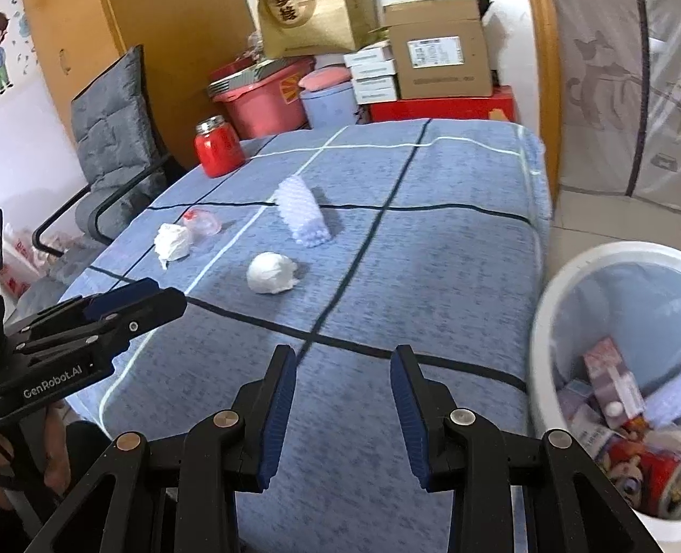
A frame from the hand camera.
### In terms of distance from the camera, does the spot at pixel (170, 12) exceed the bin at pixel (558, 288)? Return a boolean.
True

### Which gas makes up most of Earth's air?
Nitrogen

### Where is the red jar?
The red jar is on the blue cloth-covered table.

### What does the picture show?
Black grippers are near a blue cloth-covered table with crumpled white items, bubble wrap and a red jar on it, beside a white bin of trash.

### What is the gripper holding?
Nothing

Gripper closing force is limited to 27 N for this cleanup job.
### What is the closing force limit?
27 N

